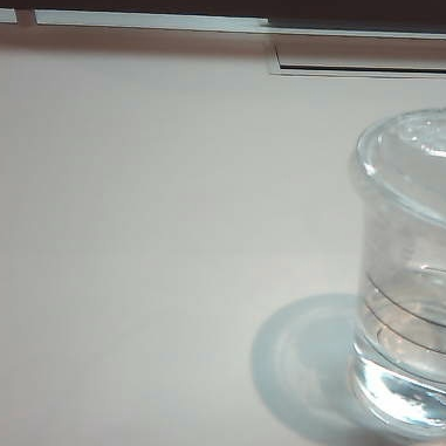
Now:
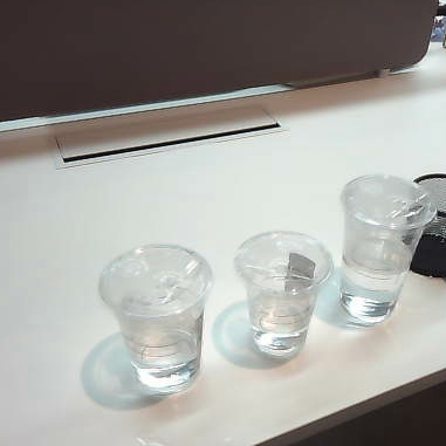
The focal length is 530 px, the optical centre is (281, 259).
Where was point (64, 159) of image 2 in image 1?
[282, 66]
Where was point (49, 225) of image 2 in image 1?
[247, 129]
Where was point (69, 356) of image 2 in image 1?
[239, 311]
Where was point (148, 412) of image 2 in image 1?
out of view
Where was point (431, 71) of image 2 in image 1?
out of view
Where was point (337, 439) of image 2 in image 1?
out of view
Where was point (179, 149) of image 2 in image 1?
[435, 79]
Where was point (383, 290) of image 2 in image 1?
out of view
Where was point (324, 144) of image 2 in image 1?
out of view
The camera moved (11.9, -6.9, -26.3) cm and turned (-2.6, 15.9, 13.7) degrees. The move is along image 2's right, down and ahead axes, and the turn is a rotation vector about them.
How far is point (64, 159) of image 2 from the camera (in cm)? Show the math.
Same point in image 1: (282, 66)
Lens distortion: small
With the camera's turn undone = (282, 66) rotated by (2.6, -15.9, -13.7) degrees = (78, 51)
Parallax in y = 51 - 159 = -108 px
Pixels from centre = 51 - 259 = -208 px
Depth = (focal length × move down - pixels from centre × move ahead) / parallax = (530 × (-6.9) - (-208) × (-26.3)) / (-108) = (-3657 - 5470.4) / (-108) = -9127.4 / (-108) = 84.5 cm
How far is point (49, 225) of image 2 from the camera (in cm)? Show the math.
Same point in image 1: (247, 129)
Lens distortion: small
With the camera's turn undone = (247, 129) rotated by (2.6, -15.9, -13.7) degrees = (56, 125)
Parallax in y = 125 - 225 = -100 px
Pixels from centre = 125 - 259 = -134 px
Depth = (focal length × move down - pixels from centre × move ahead) / parallax = (530 × (-6.9) - (-134) × (-26.3)) / (-100) = (-3657 - 3524.2) / (-100) = -7181.2 / (-100) = 71.8 cm
